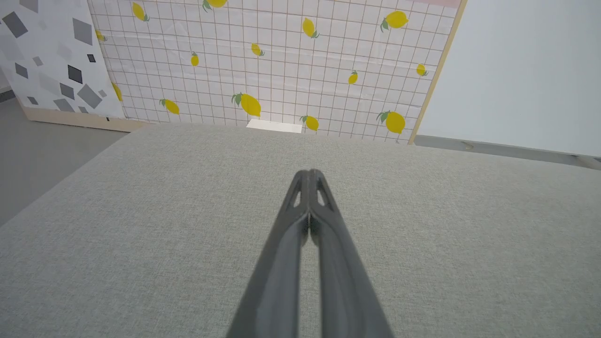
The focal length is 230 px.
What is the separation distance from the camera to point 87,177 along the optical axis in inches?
12.10

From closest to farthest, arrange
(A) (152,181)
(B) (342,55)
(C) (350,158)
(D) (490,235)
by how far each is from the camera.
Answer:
(D) (490,235)
(A) (152,181)
(C) (350,158)
(B) (342,55)

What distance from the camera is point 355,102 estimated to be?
2.994 feet

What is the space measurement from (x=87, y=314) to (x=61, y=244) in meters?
0.094

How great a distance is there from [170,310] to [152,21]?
3.207ft

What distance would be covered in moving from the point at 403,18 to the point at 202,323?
0.923 m

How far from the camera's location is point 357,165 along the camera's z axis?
36.2 cm

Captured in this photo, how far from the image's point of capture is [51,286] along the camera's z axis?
0.183m

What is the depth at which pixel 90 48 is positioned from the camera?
2.854 feet

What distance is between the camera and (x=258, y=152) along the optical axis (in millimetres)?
373

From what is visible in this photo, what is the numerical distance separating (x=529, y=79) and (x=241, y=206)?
1372mm

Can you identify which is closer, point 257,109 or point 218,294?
point 218,294

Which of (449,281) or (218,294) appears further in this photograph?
(449,281)

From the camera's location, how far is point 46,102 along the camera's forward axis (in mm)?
1046

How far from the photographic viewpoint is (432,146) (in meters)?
1.186

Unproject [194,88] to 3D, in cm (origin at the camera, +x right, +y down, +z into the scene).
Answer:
(-43.1, -29.9, 93.8)

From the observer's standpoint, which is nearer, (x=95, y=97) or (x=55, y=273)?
(x=55, y=273)

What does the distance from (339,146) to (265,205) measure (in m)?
0.200

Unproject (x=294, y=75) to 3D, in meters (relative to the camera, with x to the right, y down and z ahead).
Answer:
(-0.019, -0.327, 0.872)

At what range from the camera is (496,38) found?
90.6 cm

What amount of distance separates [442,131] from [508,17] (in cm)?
52.2

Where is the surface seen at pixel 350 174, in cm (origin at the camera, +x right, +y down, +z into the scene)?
(7.4, 2.0, 33.5)

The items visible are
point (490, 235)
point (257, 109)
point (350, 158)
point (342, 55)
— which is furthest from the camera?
point (257, 109)
